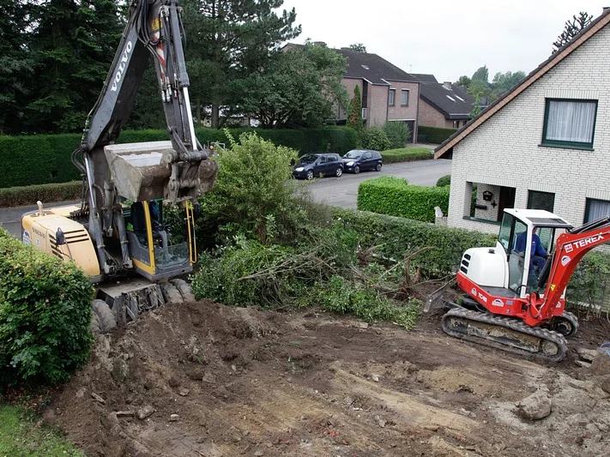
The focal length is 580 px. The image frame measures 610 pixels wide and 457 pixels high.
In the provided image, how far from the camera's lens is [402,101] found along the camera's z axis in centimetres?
5667

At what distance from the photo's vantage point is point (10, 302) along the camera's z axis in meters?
8.53

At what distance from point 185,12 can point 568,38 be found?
19.8 metres

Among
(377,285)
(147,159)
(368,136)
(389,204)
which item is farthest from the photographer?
(368,136)

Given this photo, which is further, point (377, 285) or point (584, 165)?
point (584, 165)

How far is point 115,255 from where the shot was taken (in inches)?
496

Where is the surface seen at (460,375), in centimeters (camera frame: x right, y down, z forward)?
(266, 251, 987)

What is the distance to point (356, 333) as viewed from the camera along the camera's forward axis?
462 inches

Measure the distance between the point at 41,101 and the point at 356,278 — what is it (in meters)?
22.1

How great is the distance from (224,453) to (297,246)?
762 centimetres

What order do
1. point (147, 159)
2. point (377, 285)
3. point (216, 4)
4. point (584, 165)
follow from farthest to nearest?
point (216, 4)
point (584, 165)
point (377, 285)
point (147, 159)

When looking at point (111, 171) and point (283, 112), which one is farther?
point (283, 112)

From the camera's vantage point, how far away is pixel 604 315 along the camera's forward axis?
13264mm

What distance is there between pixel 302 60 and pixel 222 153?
946 inches

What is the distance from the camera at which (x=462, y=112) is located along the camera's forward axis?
61509 millimetres

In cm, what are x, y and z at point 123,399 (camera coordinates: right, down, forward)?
(-279, 264, 897)

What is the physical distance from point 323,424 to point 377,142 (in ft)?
140

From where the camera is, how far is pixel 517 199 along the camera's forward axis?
1835cm

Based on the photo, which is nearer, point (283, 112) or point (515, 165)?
point (515, 165)

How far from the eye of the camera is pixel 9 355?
8701 mm

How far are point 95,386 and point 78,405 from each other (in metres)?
0.60

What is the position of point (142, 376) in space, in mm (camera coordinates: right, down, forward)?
(-2652, 2429, 9528)
